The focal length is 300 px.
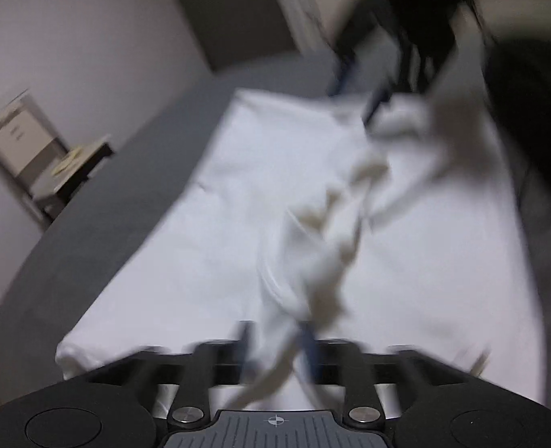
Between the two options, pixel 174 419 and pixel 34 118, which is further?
pixel 34 118

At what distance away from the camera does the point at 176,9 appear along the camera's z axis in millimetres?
2219

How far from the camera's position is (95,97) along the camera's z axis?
165.7 cm

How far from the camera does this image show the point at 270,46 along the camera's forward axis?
241.4 centimetres

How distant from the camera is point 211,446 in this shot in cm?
4.7

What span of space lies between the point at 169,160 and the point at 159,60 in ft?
7.159

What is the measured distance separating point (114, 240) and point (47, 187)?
1.170 m

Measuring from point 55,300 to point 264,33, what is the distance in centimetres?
271.4

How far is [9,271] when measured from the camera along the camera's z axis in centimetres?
118.2

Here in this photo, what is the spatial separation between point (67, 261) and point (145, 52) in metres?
2.257

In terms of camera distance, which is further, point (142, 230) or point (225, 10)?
point (225, 10)

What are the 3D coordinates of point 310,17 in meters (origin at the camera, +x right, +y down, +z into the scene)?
(0.280, -1.631, 1.964)

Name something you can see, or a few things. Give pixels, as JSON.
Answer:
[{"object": "white garment", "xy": [204, 234]}]

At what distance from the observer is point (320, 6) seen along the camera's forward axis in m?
1.851

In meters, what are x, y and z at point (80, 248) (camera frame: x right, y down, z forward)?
(-0.314, 0.032, 0.413)

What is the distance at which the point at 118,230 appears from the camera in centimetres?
40.6

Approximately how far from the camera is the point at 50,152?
1360mm

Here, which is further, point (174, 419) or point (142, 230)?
point (142, 230)
